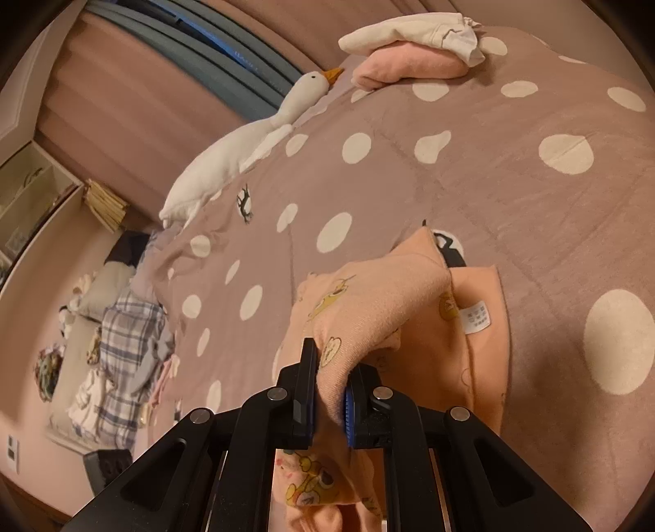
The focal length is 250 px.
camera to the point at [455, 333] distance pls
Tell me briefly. Looks like 0.151 m.
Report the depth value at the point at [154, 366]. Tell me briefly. 0.598 m.
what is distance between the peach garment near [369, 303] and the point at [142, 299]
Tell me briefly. Estimated: 1.235 m.
